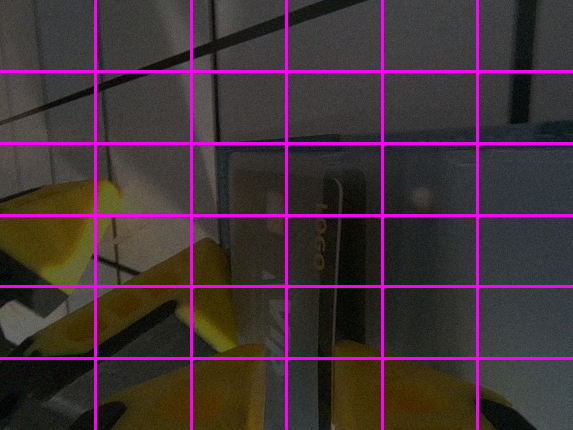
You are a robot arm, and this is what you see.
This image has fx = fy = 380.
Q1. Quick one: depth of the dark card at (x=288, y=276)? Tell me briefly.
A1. Depth: 0.102 m.

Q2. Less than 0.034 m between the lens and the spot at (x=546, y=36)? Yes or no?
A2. no

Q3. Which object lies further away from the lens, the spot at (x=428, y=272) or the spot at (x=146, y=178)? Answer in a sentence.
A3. It's the spot at (x=146, y=178).

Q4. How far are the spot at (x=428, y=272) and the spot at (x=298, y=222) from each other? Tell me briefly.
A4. Roughly 0.034 m.

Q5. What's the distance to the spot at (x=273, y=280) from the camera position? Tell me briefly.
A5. About 0.107 m.

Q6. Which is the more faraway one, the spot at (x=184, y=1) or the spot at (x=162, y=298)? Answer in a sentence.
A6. The spot at (x=184, y=1) is further.

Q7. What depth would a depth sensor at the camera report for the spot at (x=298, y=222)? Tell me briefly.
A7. 0.097 m.

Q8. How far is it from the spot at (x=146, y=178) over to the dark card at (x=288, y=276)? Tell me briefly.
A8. Roughly 0.114 m.

